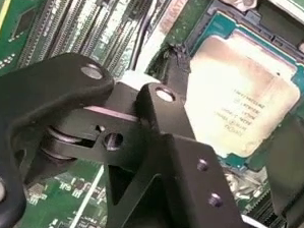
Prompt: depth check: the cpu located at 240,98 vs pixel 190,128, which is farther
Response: the cpu located at 240,98

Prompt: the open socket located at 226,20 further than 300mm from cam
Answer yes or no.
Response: no

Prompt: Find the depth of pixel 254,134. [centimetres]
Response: 15.9cm

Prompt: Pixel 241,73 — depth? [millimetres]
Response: 147mm

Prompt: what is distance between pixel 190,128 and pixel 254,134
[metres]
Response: 0.063m

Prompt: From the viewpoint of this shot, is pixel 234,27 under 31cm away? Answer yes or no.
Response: yes

